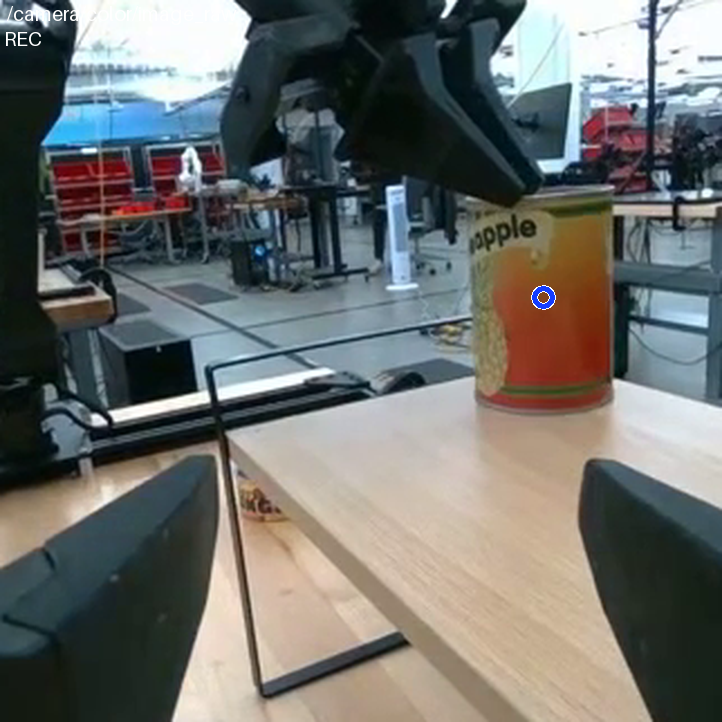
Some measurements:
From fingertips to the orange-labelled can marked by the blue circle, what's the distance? 24.6 cm
